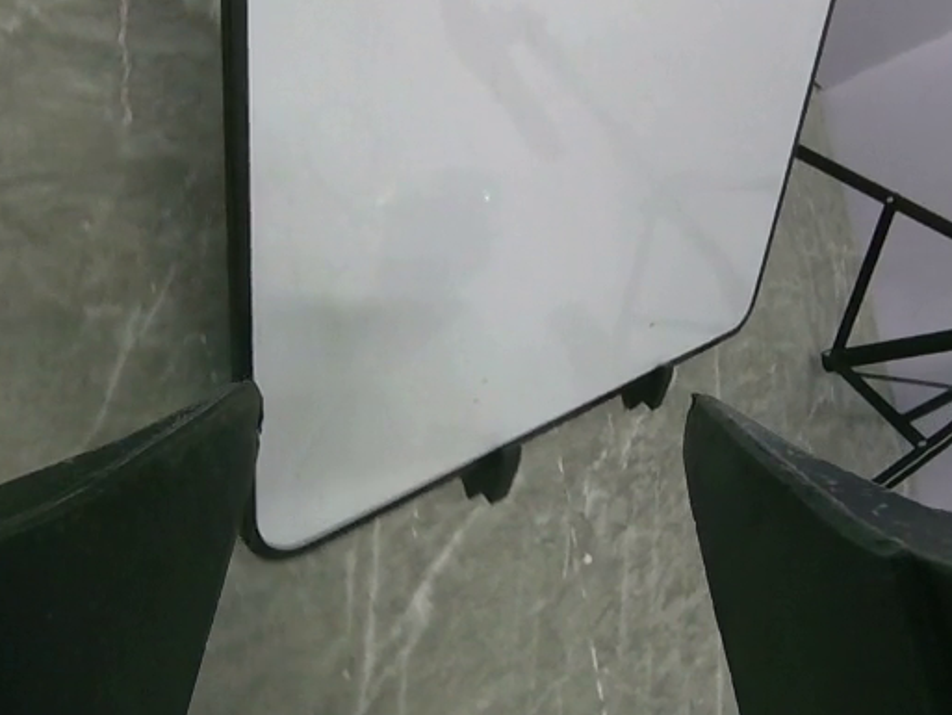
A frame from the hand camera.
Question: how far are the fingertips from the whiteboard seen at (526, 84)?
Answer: 17.3 cm

